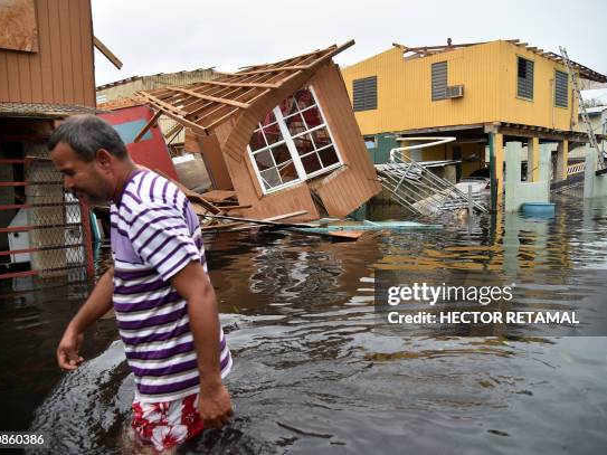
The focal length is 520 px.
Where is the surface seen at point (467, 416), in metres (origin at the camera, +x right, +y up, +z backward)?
(1.19, -1.36, -3.70)

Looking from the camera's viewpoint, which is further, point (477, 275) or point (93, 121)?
point (477, 275)

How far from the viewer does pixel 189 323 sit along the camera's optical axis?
84.3 inches

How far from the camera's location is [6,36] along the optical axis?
29.1 feet

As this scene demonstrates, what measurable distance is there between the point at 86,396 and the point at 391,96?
2645 centimetres

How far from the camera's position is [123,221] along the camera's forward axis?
2155 millimetres

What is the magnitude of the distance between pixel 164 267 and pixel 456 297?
5.97 metres

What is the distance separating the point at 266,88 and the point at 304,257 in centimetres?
593

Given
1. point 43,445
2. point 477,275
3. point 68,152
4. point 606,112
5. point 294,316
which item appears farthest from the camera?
point 606,112

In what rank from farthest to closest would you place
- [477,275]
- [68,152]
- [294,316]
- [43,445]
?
[477,275] → [294,316] → [43,445] → [68,152]

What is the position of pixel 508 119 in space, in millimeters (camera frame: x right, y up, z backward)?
(10093, 5349, -25286)

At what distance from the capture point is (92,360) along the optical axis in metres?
5.14

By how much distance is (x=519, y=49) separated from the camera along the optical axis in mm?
25773

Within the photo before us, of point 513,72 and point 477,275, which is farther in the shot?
point 513,72

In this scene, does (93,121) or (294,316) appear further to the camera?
(294,316)

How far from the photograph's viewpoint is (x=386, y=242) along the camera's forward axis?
43.1 ft

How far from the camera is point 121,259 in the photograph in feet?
7.34

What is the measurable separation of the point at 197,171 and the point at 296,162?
461 centimetres

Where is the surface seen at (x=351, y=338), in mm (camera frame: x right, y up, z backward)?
(524, -1205, -5612)

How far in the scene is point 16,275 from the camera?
28.0 feet

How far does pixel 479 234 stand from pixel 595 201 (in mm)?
16326

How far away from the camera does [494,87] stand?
81.2 ft

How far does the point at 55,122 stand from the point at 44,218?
1743mm
